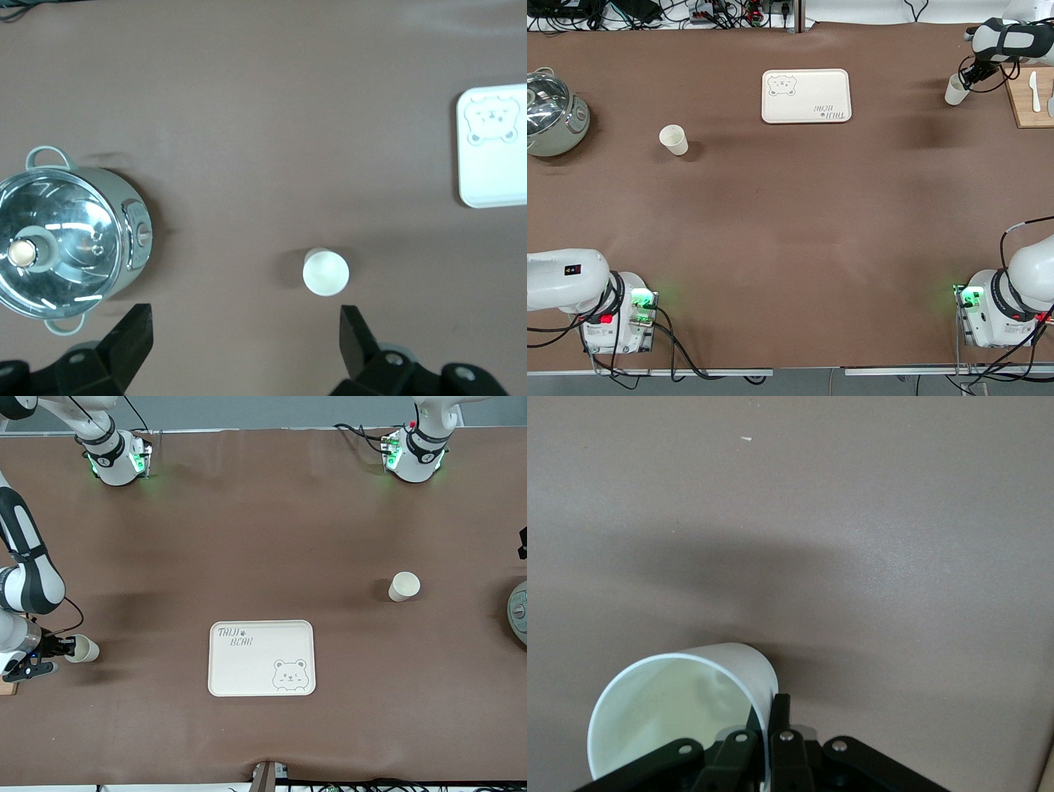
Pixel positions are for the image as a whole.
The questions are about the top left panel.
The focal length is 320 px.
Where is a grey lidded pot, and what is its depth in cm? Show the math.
Position in the image: (66, 243)
Endpoints: (23, 314), (102, 169)
Apparent size = sqrt((102 - 23)^2 + (314 - 169)^2) = 165 px
Actual size ≈ 26.8 cm
Depth = focal length * actual size / apparent size = 320 * 26.8 / 165 = 52.0 cm
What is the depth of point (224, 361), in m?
0.644
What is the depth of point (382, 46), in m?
0.594
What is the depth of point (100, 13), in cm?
60.1
